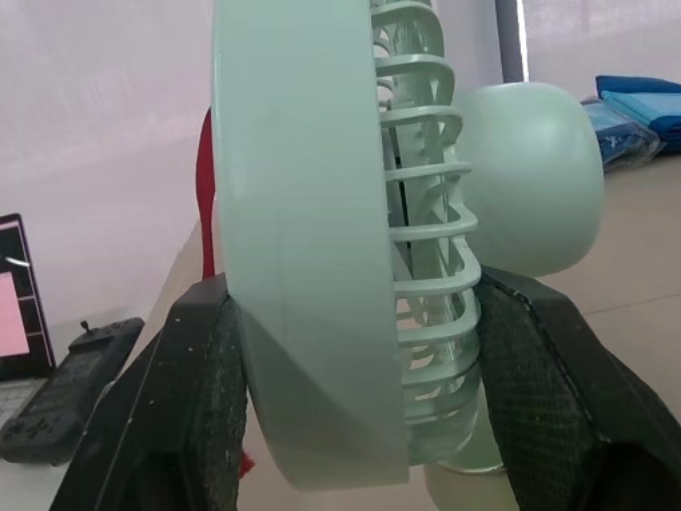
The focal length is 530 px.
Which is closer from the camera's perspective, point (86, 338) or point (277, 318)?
point (277, 318)

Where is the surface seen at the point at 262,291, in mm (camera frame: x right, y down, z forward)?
(-11, 5, 75)

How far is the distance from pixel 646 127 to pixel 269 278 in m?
0.51

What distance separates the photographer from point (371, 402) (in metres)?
0.08

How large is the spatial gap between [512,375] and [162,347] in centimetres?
4.8

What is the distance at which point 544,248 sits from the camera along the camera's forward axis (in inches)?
4.65

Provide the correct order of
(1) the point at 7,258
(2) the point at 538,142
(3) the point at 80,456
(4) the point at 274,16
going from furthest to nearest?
(1) the point at 7,258 → (2) the point at 538,142 → (4) the point at 274,16 → (3) the point at 80,456

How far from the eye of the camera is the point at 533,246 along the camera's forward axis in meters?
0.12

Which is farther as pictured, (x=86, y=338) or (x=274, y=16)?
(x=86, y=338)

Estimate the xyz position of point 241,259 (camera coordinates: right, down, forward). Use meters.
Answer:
(-0.014, 0.001, 0.075)

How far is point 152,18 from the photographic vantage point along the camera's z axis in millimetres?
727

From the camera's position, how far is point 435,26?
9.8 cm

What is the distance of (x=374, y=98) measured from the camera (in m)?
0.08

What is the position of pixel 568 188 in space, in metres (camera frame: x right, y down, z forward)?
(0.049, -0.014, 0.112)

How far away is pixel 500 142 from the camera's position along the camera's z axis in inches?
4.58

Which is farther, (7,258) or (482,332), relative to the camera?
(7,258)

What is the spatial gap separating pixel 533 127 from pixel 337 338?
0.07 metres

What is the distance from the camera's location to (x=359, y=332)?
0.07m

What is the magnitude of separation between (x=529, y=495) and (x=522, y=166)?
0.07 m

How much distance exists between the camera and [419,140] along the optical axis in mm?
90

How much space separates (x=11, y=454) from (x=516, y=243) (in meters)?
0.52

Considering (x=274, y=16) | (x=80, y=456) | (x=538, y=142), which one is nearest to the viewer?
(x=80, y=456)

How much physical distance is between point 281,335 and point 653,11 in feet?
2.94
